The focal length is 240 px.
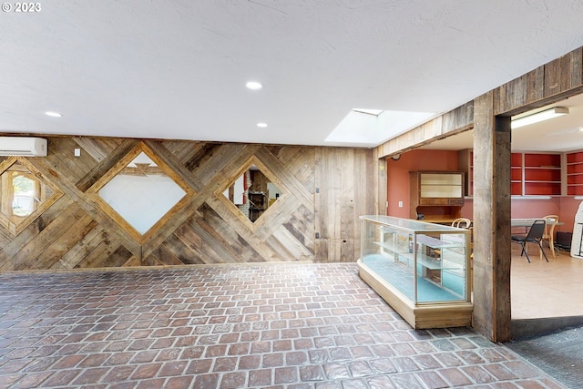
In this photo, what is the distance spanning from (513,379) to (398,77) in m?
2.46

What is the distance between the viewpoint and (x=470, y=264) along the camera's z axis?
2488 mm

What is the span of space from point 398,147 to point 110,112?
164 inches

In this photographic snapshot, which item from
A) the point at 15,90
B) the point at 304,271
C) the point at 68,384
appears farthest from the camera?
the point at 304,271

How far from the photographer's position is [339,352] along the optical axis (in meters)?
2.01

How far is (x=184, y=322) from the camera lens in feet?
8.09

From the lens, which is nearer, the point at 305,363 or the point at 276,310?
the point at 305,363

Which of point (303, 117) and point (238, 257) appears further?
point (238, 257)

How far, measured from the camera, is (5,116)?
3.06 metres

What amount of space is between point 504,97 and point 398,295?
218cm

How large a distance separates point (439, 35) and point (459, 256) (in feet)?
7.20

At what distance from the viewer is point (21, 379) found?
5.65 ft

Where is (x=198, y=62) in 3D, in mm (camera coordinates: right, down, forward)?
(-713, -1009, 1797)

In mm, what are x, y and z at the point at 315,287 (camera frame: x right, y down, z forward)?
(350, 1348, 3412)

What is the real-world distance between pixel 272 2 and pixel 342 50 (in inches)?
24.3

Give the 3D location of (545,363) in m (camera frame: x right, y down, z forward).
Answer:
(2.04, 1.35, 1.89)

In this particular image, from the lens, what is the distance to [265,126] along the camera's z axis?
11.4 ft

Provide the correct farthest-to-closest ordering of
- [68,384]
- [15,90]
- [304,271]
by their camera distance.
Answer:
[304,271], [15,90], [68,384]

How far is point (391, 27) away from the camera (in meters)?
1.41

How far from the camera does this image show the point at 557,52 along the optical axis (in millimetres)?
1605

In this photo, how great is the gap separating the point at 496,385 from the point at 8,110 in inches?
218

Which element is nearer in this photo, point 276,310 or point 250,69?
point 250,69

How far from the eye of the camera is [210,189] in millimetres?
4441
